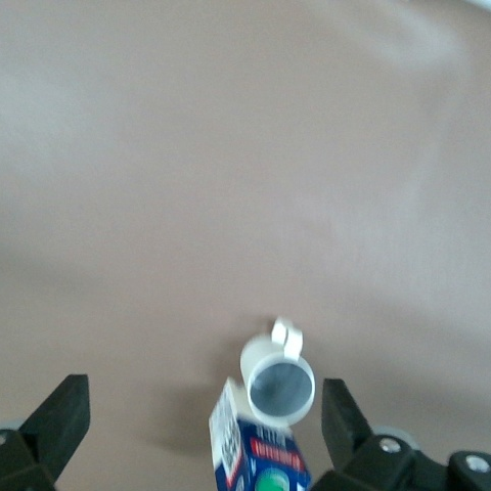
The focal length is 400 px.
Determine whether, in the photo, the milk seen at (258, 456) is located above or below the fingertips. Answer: Below.
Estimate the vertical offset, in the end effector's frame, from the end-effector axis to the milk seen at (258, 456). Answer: Down: 177mm.
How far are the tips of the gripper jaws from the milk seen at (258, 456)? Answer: 298mm.
